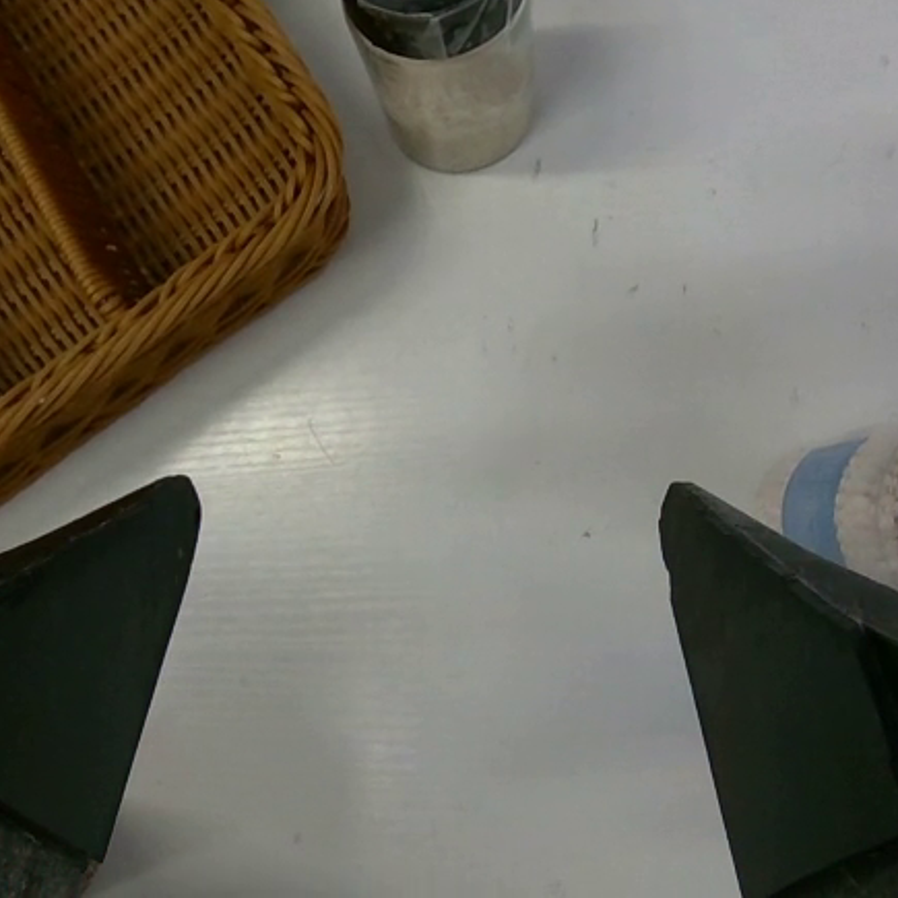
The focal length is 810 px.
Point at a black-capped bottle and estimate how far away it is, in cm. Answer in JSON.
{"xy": [434, 29], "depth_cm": 24.5}
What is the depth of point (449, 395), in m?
0.330
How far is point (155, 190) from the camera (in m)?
0.347
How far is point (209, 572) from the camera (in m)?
0.330
